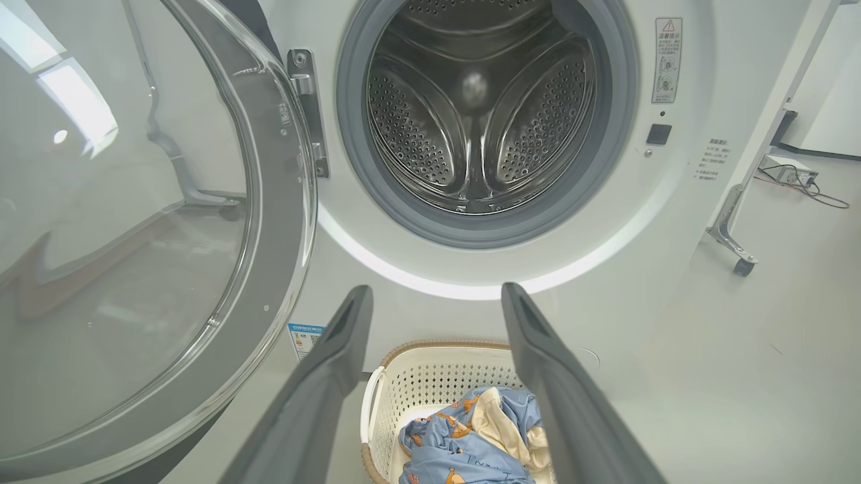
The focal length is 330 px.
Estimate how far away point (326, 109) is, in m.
0.36
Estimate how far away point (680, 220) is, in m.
0.38
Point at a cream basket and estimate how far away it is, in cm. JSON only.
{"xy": [431, 383], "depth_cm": 49.0}
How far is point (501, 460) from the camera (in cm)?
38.4
